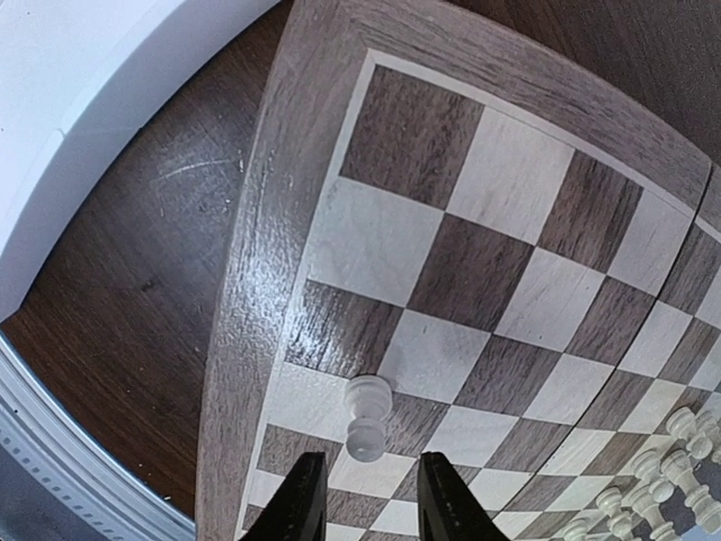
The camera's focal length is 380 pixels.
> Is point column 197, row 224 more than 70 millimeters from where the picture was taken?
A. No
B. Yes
B
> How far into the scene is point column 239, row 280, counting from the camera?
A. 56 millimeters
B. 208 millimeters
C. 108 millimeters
C
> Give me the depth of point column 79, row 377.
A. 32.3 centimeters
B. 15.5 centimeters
B
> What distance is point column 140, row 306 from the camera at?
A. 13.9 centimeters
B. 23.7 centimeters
A
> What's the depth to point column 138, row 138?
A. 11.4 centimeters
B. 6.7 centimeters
A
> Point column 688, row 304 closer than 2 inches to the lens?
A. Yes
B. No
B
